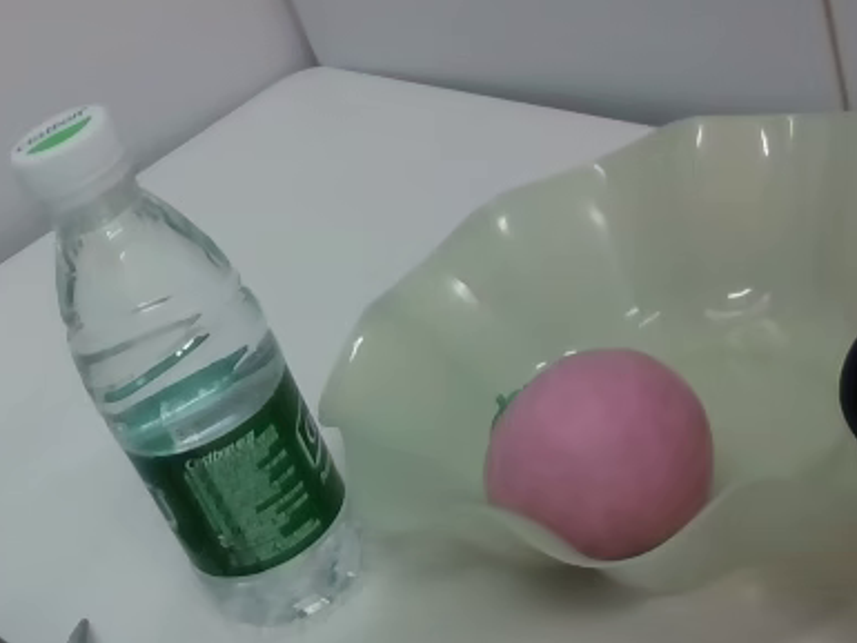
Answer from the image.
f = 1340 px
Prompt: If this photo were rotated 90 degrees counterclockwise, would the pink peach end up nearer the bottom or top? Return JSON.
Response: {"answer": "top"}

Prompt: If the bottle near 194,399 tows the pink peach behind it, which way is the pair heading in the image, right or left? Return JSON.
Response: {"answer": "left"}

